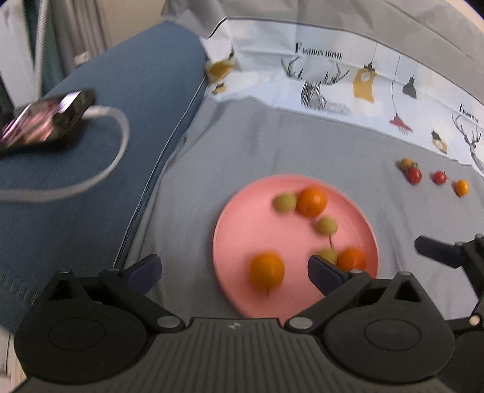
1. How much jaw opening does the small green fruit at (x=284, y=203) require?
roughly 0.030 meters
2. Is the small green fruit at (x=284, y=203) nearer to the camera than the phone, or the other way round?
the phone
